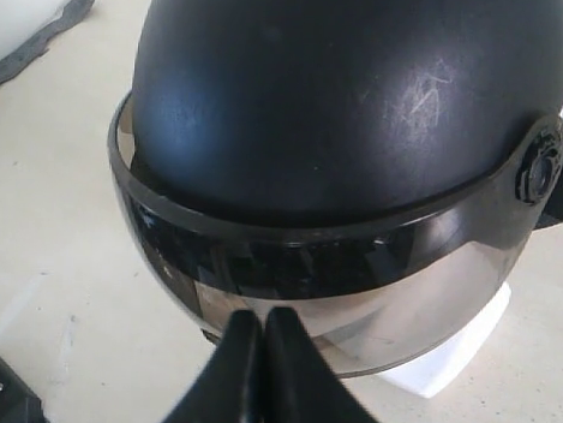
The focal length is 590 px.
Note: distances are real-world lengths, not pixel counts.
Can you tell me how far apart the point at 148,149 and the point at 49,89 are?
2.227 ft

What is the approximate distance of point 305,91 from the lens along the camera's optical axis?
21.7 centimetres

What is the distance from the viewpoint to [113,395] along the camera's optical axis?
1.872ft

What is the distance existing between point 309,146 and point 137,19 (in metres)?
0.758

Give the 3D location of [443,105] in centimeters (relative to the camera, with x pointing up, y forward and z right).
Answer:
(4.0, 22.2, 6.0)

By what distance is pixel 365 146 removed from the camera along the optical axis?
8.55 inches

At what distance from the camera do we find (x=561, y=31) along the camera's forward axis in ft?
0.840

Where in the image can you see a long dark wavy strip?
(15, 49)

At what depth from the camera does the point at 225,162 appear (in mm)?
231

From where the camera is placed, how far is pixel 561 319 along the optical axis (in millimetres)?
501

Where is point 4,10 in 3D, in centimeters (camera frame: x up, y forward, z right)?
(30.6, 88.7, -42.1)

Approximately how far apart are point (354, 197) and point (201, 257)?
2.62 inches

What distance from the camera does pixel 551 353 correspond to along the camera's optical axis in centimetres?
48.8

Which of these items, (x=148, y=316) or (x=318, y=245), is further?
(x=148, y=316)

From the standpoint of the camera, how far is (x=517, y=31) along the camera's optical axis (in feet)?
0.769

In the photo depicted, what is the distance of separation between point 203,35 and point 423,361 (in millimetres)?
332

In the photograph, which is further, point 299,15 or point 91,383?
point 91,383

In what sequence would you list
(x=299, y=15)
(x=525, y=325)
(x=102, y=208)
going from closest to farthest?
1. (x=299, y=15)
2. (x=525, y=325)
3. (x=102, y=208)
